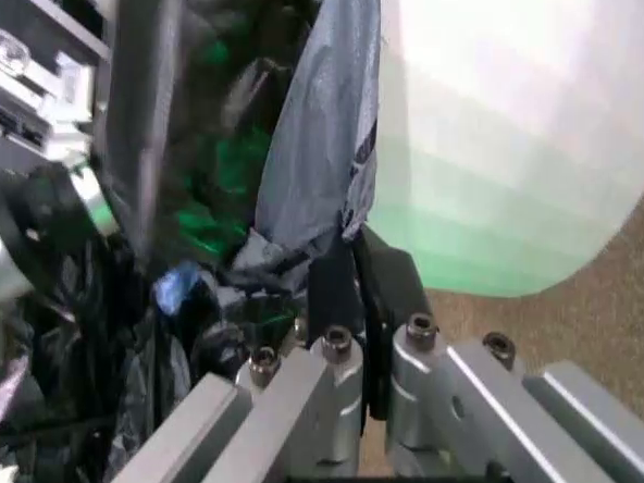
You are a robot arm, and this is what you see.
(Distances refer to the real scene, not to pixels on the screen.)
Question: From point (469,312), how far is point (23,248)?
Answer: Just about 0.407 m.

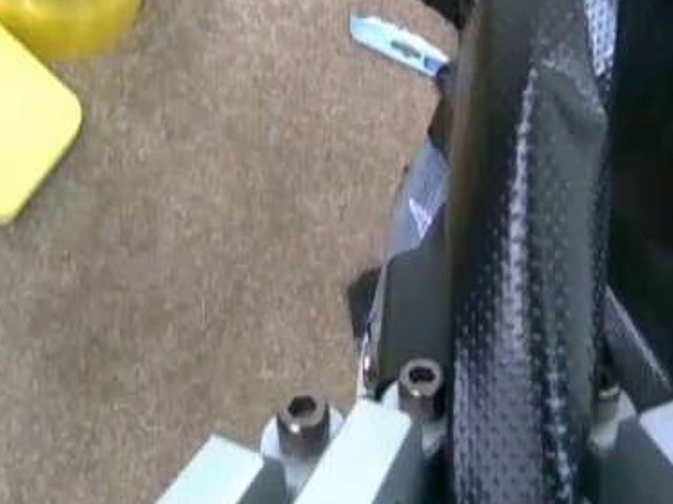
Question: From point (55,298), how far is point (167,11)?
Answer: Just about 0.164 m.

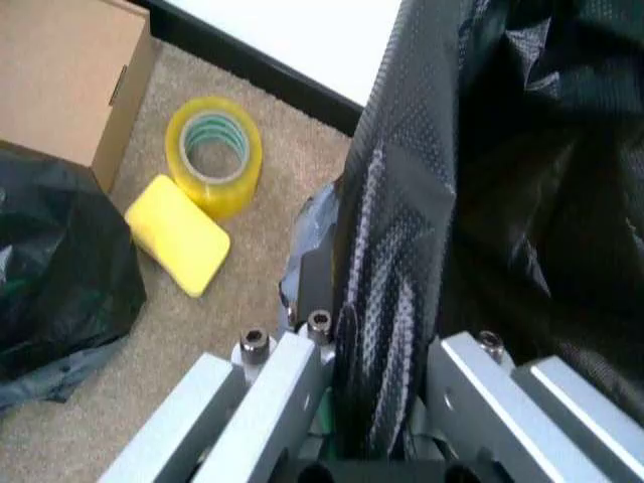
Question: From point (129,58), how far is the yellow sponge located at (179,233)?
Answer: Just about 0.184 m.

